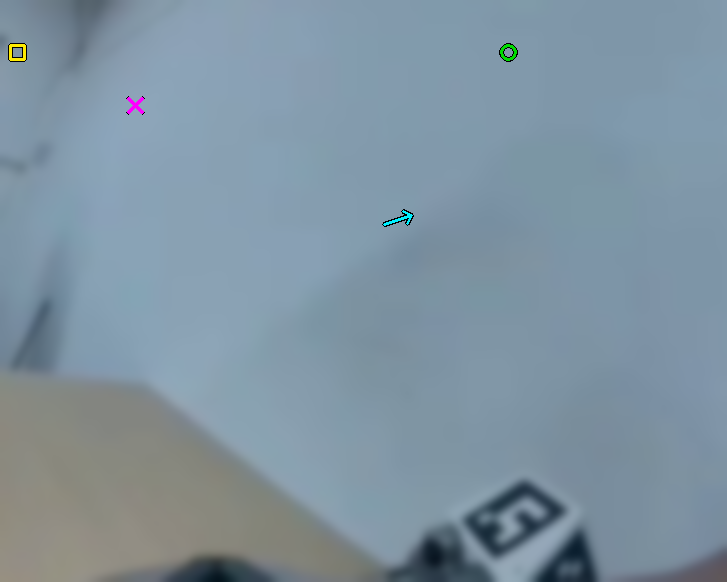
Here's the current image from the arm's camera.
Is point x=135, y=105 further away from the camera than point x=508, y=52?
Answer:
yes
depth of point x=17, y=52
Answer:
about 5.7 feet
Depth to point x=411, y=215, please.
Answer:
about 2.4 feet
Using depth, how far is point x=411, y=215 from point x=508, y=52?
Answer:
about 1.1 feet
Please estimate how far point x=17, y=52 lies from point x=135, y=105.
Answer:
about 4.7 feet
